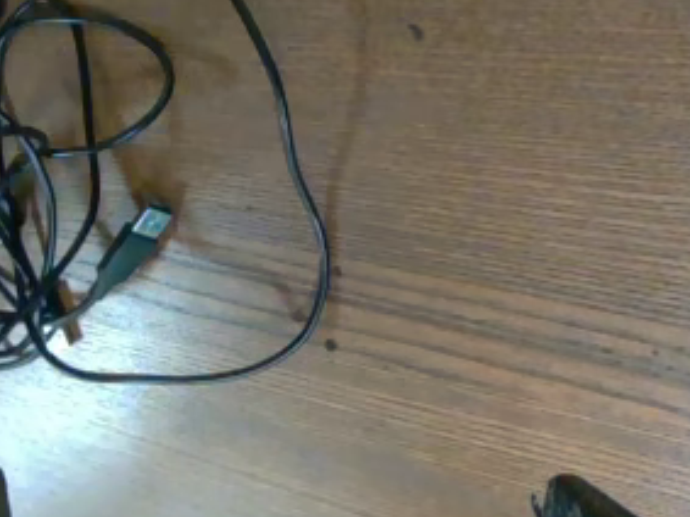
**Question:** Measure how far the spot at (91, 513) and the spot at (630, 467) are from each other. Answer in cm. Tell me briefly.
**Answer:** Looks like 25.9 centimetres.

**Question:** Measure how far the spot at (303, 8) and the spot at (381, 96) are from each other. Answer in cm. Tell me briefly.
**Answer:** Looks like 4.0 centimetres.

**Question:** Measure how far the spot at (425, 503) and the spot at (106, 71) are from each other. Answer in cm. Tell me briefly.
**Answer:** Looks like 20.7 centimetres.

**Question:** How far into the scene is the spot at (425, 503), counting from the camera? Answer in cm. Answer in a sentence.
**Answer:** The spot at (425, 503) sits about 30.3 centimetres away.

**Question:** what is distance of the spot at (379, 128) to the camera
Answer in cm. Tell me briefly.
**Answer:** 26.5 centimetres from the camera.

